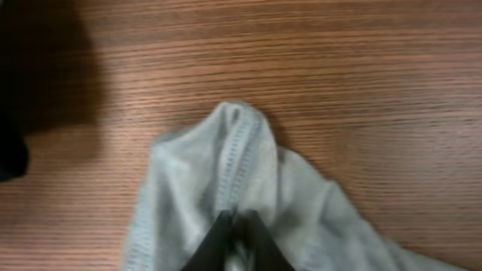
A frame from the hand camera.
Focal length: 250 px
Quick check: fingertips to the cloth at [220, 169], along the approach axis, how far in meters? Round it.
0.03 m.
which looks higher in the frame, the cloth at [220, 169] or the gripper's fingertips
The cloth at [220, 169].
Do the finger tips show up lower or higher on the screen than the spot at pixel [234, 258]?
Higher.
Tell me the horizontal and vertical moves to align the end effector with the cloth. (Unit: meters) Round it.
Left 0.01 m, up 0.01 m.
